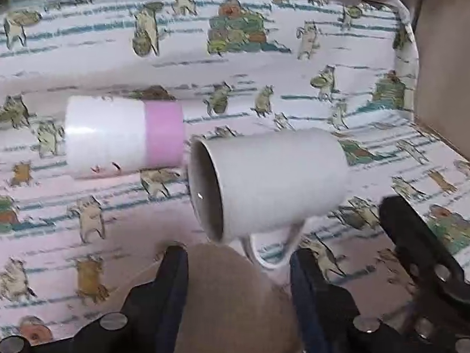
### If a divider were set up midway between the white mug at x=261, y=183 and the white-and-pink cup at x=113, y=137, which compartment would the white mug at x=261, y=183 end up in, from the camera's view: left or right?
Right.

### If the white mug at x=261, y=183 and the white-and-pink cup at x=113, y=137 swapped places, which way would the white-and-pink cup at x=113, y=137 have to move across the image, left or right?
Right.

